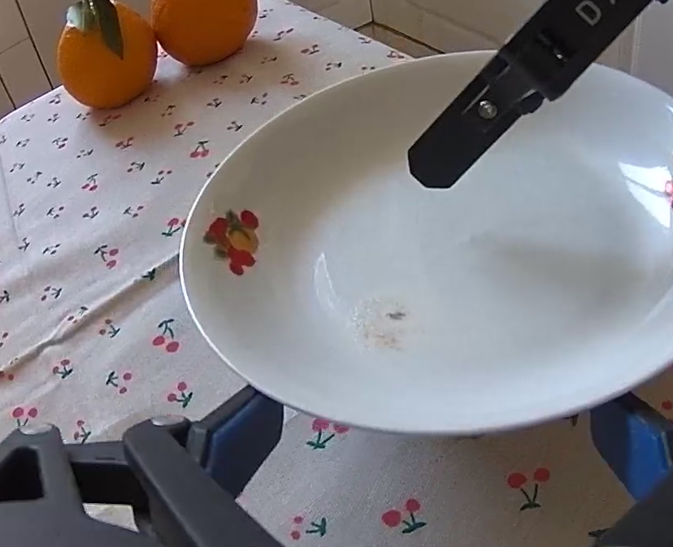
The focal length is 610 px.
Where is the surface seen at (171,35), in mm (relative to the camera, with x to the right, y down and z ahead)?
(-125, -170, 408)

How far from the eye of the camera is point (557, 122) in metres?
0.201

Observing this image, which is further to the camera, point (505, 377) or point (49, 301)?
point (49, 301)

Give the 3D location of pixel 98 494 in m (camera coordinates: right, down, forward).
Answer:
(-0.042, 0.038, 0.094)

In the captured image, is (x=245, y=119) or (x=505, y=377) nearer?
(x=505, y=377)

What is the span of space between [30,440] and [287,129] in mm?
145

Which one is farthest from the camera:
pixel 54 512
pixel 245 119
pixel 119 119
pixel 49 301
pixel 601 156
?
pixel 119 119

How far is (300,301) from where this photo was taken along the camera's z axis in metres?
0.180

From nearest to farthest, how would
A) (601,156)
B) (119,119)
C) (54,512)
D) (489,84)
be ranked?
(54,512) → (489,84) → (601,156) → (119,119)

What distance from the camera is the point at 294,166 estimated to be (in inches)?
8.17

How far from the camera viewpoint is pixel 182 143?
369 mm

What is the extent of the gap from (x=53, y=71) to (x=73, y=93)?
76.8cm

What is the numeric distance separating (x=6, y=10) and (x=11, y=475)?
3.655ft

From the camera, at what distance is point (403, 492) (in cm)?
19.5

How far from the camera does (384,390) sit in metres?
0.148

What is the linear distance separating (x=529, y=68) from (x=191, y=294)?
103 mm

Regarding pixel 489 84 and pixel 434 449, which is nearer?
pixel 489 84

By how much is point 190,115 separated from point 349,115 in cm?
20.9

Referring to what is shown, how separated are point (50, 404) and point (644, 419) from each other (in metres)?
0.239

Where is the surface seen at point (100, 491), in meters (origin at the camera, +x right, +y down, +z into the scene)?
(-0.042, 0.037, 0.094)

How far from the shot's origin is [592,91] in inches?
7.53

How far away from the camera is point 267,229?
19.5 cm

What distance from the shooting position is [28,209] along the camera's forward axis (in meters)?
0.355
